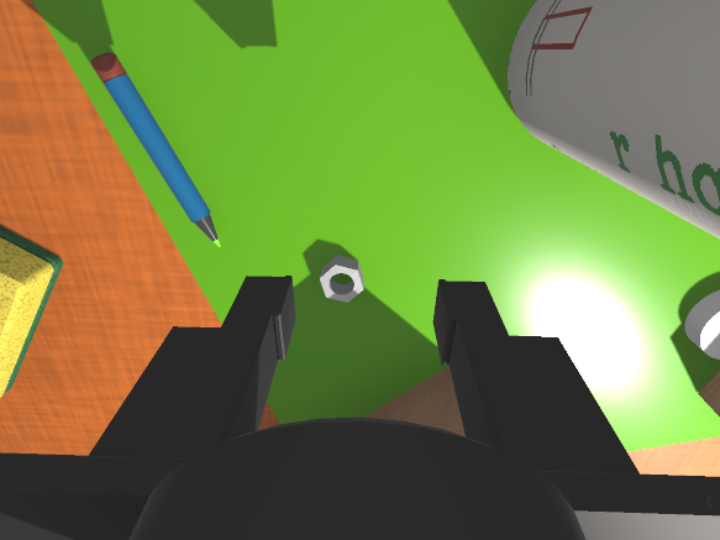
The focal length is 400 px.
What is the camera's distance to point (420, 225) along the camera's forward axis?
0.625 feet

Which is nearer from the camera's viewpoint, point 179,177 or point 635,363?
point 179,177

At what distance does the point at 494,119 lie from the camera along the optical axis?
166 mm

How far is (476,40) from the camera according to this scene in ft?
0.499

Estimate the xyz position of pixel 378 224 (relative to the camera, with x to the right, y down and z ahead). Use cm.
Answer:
(0.9, -2.2, 19.1)

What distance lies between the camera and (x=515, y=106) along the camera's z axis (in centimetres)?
15.5

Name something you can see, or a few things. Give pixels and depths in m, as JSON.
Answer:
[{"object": "pen", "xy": [153, 141], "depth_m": 0.165}, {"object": "nut", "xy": [339, 288], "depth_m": 0.203}, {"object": "can", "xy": [648, 84], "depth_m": 0.075}]

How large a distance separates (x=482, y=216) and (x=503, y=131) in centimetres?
3.9

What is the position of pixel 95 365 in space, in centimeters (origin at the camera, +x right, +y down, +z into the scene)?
(-15.8, 5.7, 24.1)

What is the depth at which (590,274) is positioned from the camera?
7.90 inches

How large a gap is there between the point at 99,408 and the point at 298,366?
0.137m

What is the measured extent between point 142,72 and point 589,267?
0.724ft

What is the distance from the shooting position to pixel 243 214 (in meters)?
0.190

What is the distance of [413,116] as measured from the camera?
0.167m

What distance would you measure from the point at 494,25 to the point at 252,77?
0.097 metres

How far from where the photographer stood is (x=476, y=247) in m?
0.195

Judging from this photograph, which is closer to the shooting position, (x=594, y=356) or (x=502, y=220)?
(x=502, y=220)
